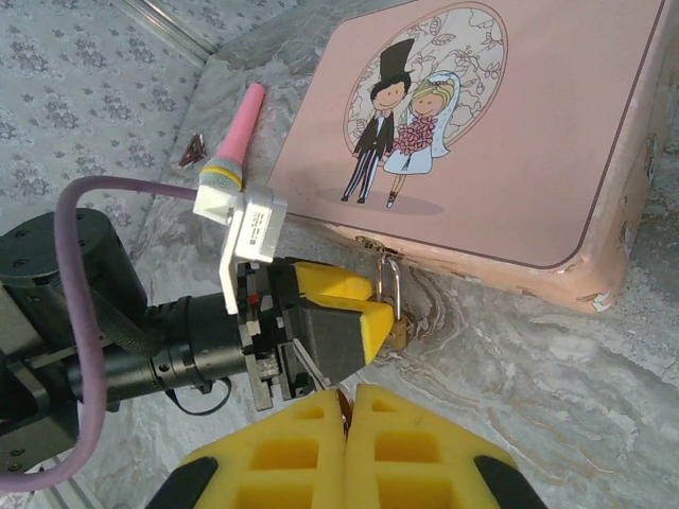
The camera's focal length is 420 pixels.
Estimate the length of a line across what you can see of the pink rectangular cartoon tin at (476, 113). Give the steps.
Real span ≈ 24.8 cm
Endpoints: (316, 69), (653, 162)
Apparent span = √((653 − 316)² + (162 − 69)²) = 350 px
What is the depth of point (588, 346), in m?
0.232
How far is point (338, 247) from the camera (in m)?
0.383
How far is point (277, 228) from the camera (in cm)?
24.4
